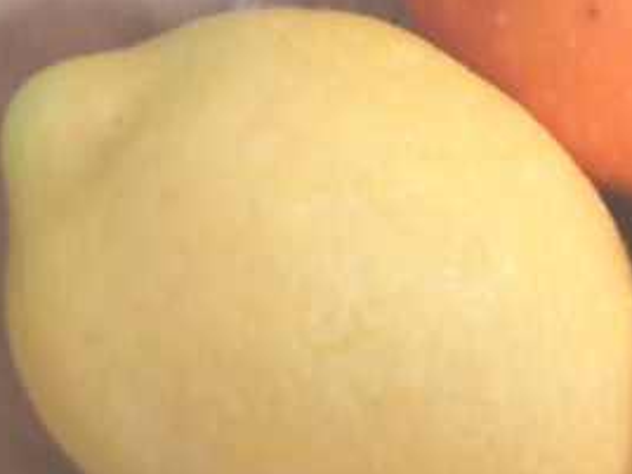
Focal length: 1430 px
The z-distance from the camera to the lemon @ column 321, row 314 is 149 mm.
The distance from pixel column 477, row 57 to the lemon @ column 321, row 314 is 41 mm.
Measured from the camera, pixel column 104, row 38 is 193 mm away.
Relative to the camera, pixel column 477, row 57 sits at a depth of 171 mm.
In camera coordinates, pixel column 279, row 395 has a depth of 149 mm.
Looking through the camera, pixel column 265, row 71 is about 160 mm away.
